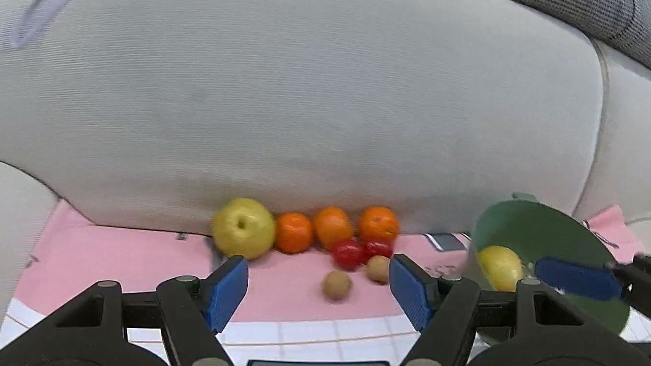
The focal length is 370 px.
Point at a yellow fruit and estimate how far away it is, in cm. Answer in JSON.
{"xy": [501, 267], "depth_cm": 29.5}
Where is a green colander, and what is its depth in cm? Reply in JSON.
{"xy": [559, 235], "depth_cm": 34.4}
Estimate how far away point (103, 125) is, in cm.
30.6
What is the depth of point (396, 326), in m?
0.293
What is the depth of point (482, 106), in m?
0.367
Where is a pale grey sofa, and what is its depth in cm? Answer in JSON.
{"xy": [292, 84], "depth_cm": 32.5}
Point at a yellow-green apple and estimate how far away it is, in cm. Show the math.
Position in the image: (244, 228)
Endpoints: (210, 227), (275, 230)
Apparent size = √((275 − 210)² + (230 − 227)²) = 65 px
True size ≈ 6.0 cm
Depth = focal length × true size ÷ apparent size = 370 × 6.0 ÷ 65 = 34.2 cm
